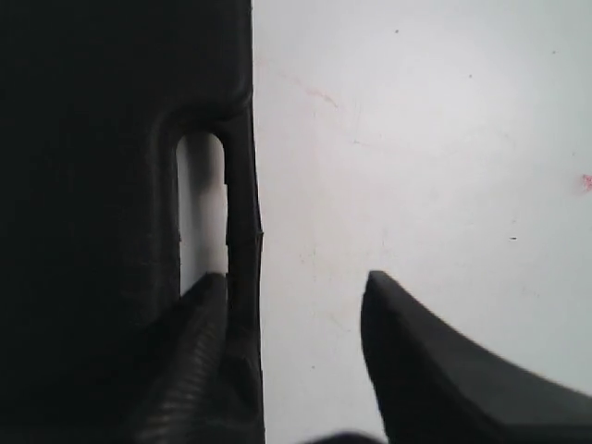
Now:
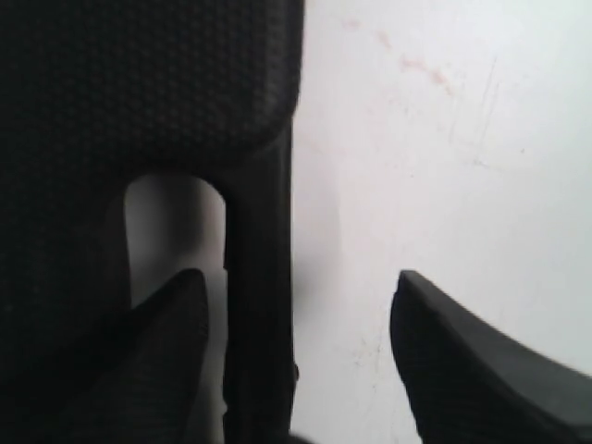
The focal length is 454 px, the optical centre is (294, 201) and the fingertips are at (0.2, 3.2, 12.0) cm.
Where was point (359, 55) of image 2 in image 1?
[286, 88]
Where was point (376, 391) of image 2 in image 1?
[315, 281]
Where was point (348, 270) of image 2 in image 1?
[290, 204]
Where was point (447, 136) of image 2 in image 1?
[338, 128]
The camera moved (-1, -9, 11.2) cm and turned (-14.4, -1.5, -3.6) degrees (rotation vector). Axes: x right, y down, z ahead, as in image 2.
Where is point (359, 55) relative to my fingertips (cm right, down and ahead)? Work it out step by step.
Match in image 1: (286, 88)
Lens distortion: small
Corrected for the turn = (286, 88) rotated by (14.4, 1.5, 3.6) degrees = (309, -44)
Disparity in y = -44 - 55 = -99 px
Pixels from centre = -44 - 201 = -245 px
Depth = (focal length * move down - pixels from centre * move ahead) / disparity = (454 * (-9) - (-245) * 11.2) / (-99) = (-4086 - (-2744)) / (-99) = -1342 / (-99) = 13.6 cm
Right of the camera = (x - centre x) * depth / focal length = (359 - 294) * 13.6 / 454 = 1.9 cm
Down from the camera = (y - centre y) * depth / focal length = (55 - 201) * 13.6 / 454 = -4.4 cm
From the fingertips = (right, down, depth) - fingertips = (1.9, -4.4, 13.6) - (0.2, 3.2, 12.0) = (1.7, -7.6, 1.6) cm
Between the fingers? no
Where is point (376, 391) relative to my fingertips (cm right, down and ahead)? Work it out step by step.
Match in image 1: (315, 281)
Lens distortion: small
Corrected for the turn = (315, 281) rotated by (14.4, 1.5, 3.6) degrees = (325, 168)
Disparity in y = 168 - 391 = -223 px
Pixels from centre = 168 - 201 = -33 px
Depth = (focal length * move down - pixels from centre * move ahead) / disparity = (454 * (-9) - (-33) * 11.2) / (-223) = (-4086 - (-369.6)) / (-223) = -3716.4 / (-223) = 16.7 cm
Right of the camera = (x - centre x) * depth / focal length = (376 - 294) * 16.7 / 454 = 3.0 cm
Down from the camera = (y - centre y) * depth / focal length = (391 - 201) * 16.7 / 454 = 7.0 cm
From the fingertips = (right, down, depth) - fingertips = (3.0, 7.0, 16.7) - (0.2, 3.2, 12.0) = (2.8, 3.8, 4.7) cm
Between the fingers? no
